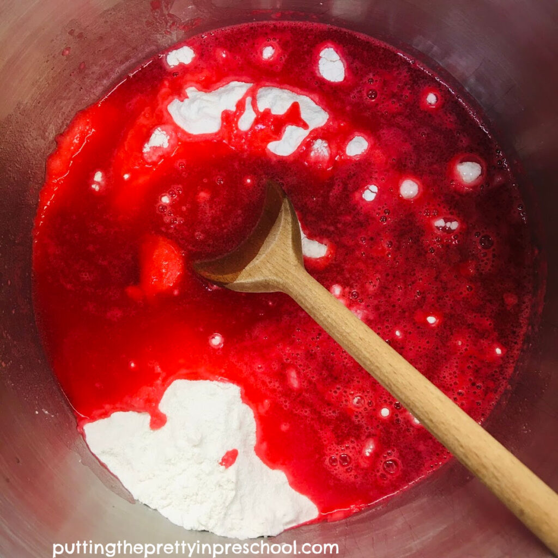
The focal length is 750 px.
Q: distance between the red liquid mixture seen at 365,263 and the white flour pile seen at 196,465?
=> 123 mm
Work out how far the spot at pixel 83,108 is from the camera's viewpoint.
=> 379 mm
The spot at pixel 358,339 and the spot at pixel 486,383: which is further from the camera?
=> the spot at pixel 486,383
Tell me the distance between the camera and the white flour pile seen at 196,465.
=> 345 mm
From the camera, how far is the red liquid mixture seen at 365,263?
=> 360 mm
